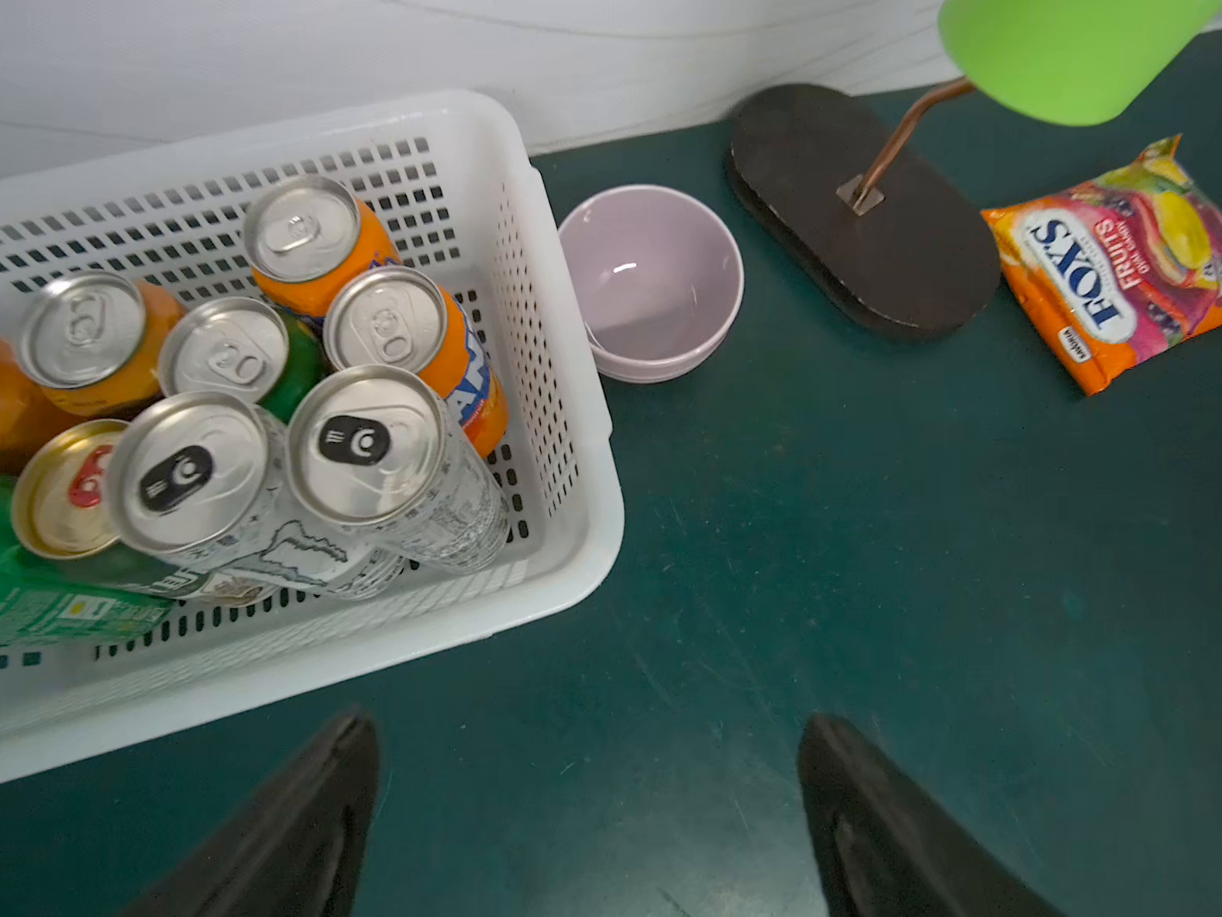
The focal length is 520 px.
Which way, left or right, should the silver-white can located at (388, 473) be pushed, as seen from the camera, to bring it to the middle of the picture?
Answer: right
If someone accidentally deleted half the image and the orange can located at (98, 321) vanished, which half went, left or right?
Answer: left
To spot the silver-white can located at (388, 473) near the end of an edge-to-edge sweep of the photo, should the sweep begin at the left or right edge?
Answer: right
